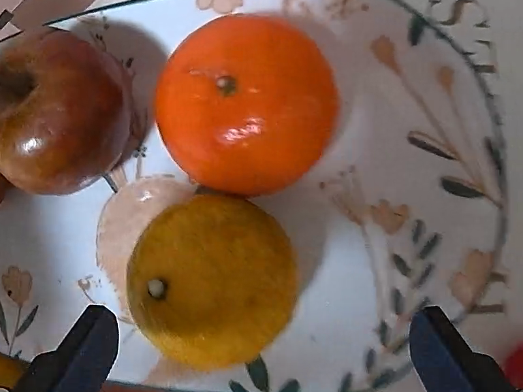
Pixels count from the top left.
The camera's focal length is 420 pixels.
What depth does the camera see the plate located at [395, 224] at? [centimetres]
15.4
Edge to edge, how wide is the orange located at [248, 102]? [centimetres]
5.8
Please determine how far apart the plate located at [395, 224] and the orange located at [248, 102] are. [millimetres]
75
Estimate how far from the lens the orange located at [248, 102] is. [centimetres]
12.0
